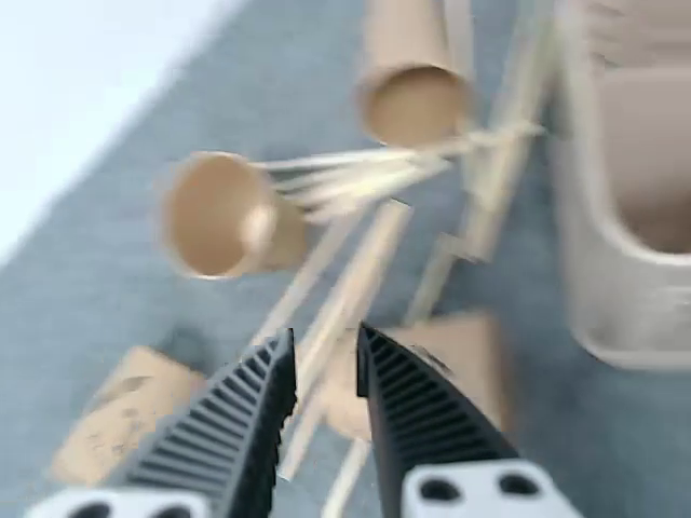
[request] Which is farther from the spot the photo was taken from, the spot at pixel (233, 138) or the spot at pixel (435, 482)?
[reply] spot at pixel (233, 138)
[request] Can you tell if the spot at pixel (290, 110) is more than 20 centimetres away from the camera?
[reply] Yes.
[request] Need depth of the spot at pixel (328, 31) from the camera. Answer in centimeters.
[reply] 41.8
[request] Taking depth into account, what's the distance between the spot at pixel (44, 262) and the spot at pixel (435, 482), in centimeters?
[reply] 44.5
[request] What's the distance to the spot at pixel (546, 300) from the camera position, in centimeters?
[reply] 28.6
[request] Please tell me the depth of the spot at pixel (477, 214) as seen from the camera. Answer in centimeters.
[reply] 32.1
[request] From this vantage point, how far off is the spot at pixel (44, 262), in centimeters?
[reply] 42.9
